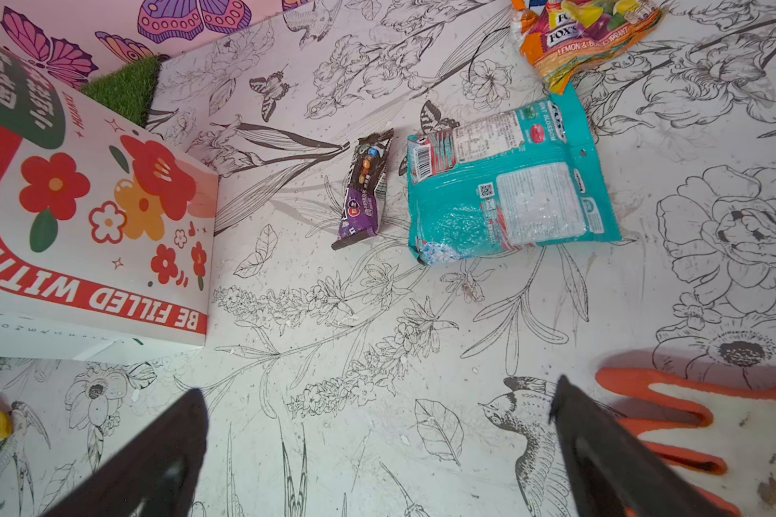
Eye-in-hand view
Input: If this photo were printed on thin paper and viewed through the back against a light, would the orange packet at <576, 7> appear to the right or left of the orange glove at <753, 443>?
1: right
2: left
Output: 1
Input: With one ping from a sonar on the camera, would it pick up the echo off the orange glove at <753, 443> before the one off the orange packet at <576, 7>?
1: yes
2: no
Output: 1
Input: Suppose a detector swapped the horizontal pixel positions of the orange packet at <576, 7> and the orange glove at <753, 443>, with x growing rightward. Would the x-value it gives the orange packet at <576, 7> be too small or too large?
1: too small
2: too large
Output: 2
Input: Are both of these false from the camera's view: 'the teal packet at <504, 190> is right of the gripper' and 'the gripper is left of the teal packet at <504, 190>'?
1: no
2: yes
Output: 1
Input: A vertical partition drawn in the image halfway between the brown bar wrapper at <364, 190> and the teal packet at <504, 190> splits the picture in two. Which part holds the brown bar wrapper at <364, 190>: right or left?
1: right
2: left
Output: 2
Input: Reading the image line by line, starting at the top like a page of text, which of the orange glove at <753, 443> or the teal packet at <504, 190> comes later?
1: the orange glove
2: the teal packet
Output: 1
